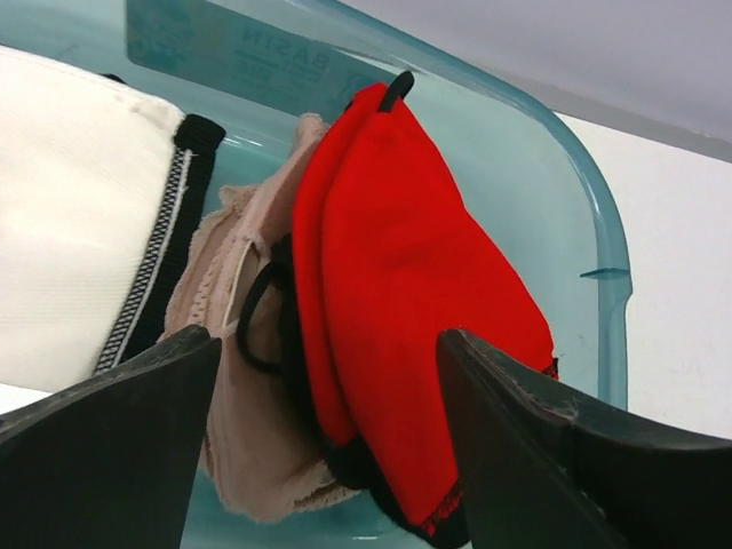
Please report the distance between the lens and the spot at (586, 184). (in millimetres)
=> 247 mm or so.
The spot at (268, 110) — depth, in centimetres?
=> It's roughly 24.3 cm from the lens.
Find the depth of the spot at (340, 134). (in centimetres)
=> The camera is 18.2 cm from the spot at (340, 134).
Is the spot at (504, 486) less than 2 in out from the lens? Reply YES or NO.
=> NO
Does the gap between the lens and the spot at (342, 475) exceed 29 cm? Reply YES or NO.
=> NO
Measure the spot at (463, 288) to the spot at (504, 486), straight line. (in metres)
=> That's roughly 0.103 m.
